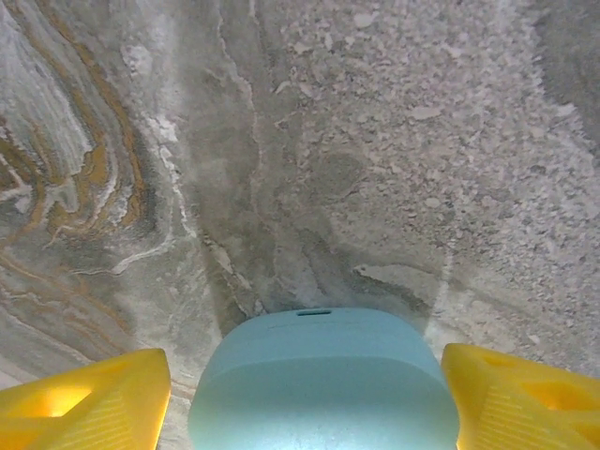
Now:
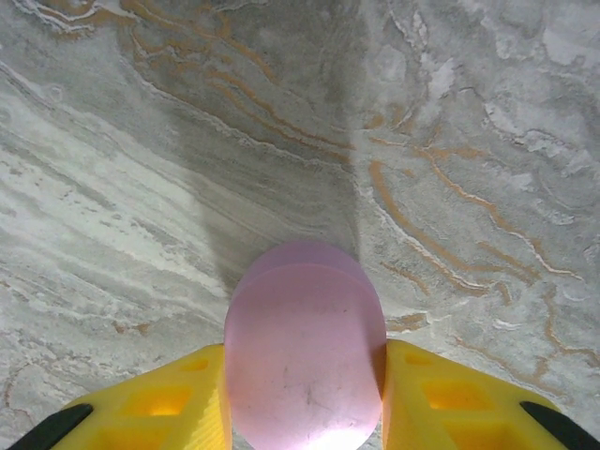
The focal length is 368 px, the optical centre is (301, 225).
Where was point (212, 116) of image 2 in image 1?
[72, 349]
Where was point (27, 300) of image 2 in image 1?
out of view
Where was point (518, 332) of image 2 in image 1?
out of view
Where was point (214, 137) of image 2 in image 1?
[74, 364]
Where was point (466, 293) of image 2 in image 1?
out of view
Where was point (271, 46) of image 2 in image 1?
[124, 306]
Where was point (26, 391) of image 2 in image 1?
out of view
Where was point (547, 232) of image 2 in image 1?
out of view
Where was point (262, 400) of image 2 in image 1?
out of view
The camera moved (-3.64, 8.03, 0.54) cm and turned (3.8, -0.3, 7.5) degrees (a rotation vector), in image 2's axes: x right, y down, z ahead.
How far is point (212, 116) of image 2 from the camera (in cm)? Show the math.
In image 1: (72, 349)
Lens distortion: small
Corrected for the turn = (72, 349) rotated by (-3.8, 0.3, -7.5) degrees = (89, 406)
Disparity in y = 406 - 116 = 290 px
Pixels from centre = 406 - 225 = 181 px
Depth = (focal length * move down - pixels from centre * move ahead) / disparity = (368 * 8.03 - 181 * 0.54) / 290 = (2955.04 - 97.74) / 290 = 2857.3 / 290 = 9.9 cm
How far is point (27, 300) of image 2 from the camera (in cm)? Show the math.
In image 1: out of view, so can't triangulate
Estimated depth ≈ 11.4 cm
